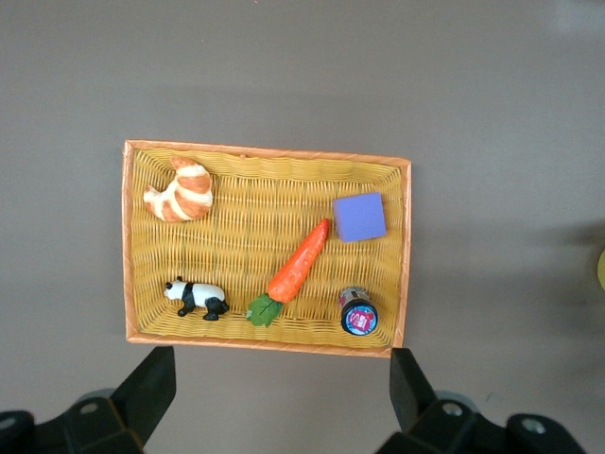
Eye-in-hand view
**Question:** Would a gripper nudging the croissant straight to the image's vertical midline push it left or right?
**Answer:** right

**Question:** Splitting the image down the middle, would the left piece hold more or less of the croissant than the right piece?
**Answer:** more

